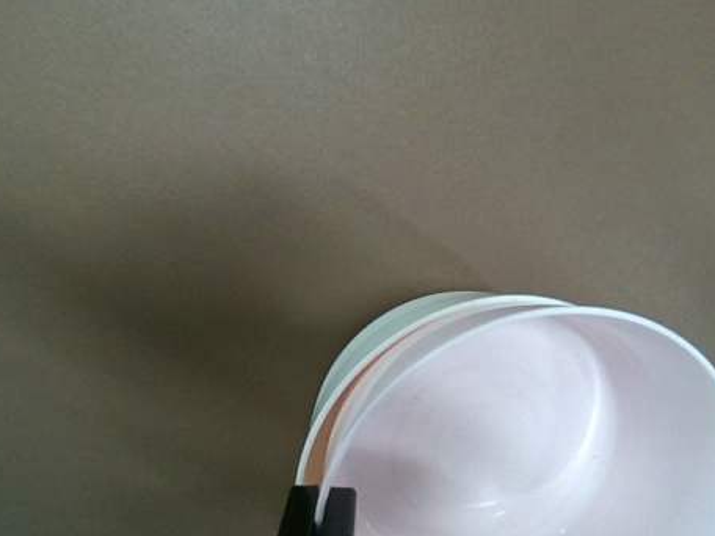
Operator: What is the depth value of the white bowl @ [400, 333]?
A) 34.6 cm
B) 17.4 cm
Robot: B) 17.4 cm
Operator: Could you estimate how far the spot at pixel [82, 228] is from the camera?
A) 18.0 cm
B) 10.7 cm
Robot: A) 18.0 cm
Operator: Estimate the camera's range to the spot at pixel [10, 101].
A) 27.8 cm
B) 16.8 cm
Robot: B) 16.8 cm
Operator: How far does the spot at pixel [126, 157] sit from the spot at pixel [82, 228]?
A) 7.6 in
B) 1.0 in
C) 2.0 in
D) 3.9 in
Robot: B) 1.0 in
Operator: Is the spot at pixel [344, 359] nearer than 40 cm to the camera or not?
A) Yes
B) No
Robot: A) Yes
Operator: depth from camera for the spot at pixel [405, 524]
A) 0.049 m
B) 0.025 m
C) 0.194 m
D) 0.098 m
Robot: C) 0.194 m
